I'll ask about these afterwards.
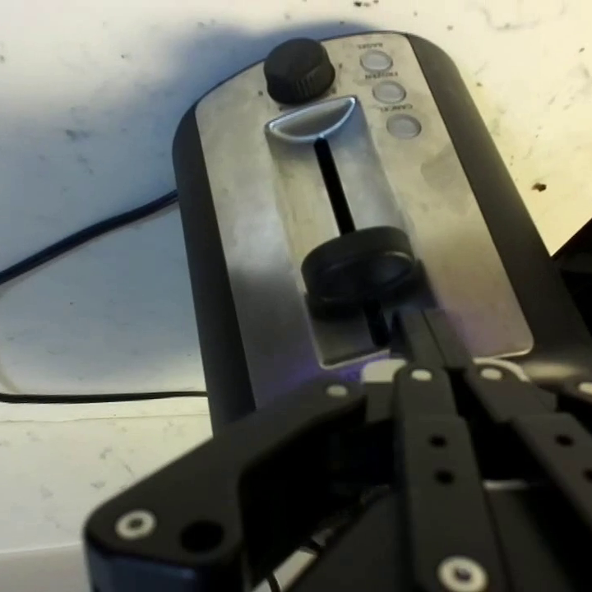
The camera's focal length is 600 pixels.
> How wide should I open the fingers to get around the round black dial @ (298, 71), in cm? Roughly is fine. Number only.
3
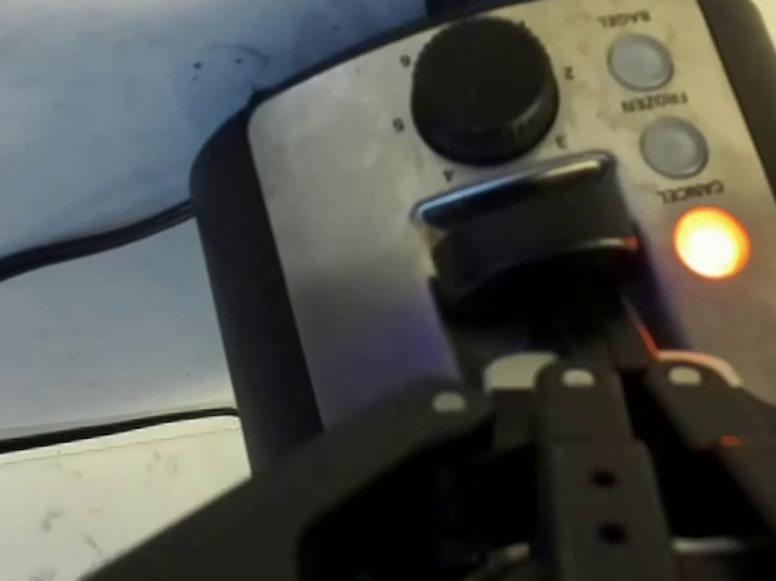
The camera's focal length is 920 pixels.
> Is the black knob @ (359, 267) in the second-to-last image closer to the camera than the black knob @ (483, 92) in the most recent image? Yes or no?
No
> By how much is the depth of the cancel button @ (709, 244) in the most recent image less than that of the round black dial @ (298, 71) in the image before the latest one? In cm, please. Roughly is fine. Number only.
7
